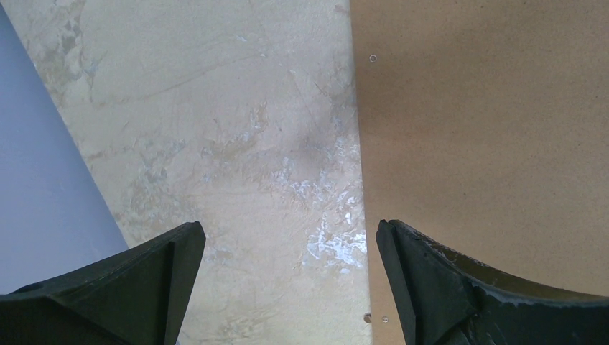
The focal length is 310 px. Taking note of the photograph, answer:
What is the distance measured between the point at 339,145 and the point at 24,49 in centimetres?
30.9

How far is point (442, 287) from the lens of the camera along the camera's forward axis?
0.09 metres

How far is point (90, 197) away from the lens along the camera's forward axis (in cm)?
31.5

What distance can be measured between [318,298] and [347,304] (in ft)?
0.08

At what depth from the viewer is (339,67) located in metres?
0.20

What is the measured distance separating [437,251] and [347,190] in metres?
0.12

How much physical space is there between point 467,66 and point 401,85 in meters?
0.04

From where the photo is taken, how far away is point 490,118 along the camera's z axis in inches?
7.14

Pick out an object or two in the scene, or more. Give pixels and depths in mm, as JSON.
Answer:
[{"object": "backing board", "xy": [488, 129], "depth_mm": 183}]

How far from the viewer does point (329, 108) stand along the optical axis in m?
0.21

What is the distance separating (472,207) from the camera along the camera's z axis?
0.20 meters

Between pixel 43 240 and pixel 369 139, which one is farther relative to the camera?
pixel 43 240

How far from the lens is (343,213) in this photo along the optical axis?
9.06 inches

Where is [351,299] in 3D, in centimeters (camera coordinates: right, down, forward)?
(3.5, 10.1, 25.0)

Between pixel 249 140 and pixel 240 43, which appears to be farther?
pixel 249 140

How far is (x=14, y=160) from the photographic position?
0.929 feet

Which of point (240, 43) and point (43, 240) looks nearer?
point (240, 43)

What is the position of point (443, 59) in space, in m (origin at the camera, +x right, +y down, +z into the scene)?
(0.079, -0.068, 0.180)
